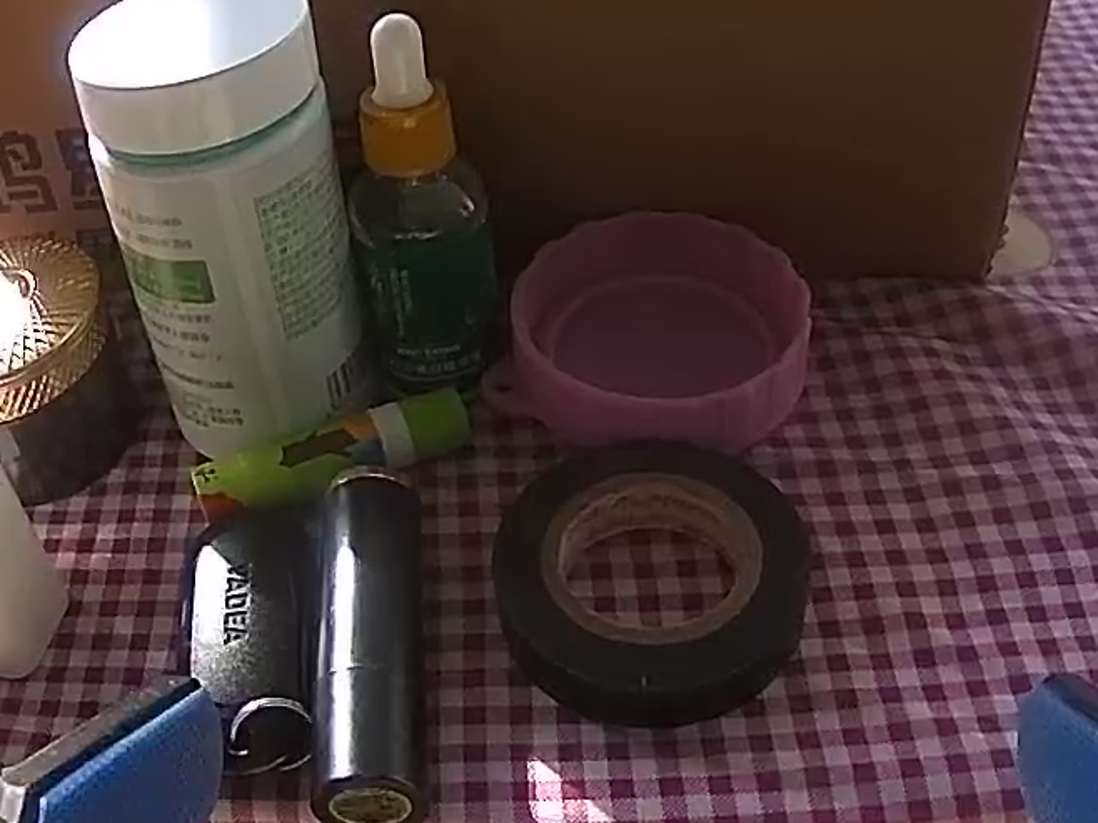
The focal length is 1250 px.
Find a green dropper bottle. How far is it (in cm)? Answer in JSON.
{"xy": [419, 222], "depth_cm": 26.3}
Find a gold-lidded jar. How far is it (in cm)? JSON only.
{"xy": [19, 339], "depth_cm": 25.2}
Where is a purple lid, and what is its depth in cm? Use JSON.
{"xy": [661, 331], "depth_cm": 30.6}
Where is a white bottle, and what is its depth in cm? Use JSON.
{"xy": [219, 206], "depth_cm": 23.0}
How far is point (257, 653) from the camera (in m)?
0.23
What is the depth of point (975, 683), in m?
0.23
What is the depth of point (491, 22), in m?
0.27
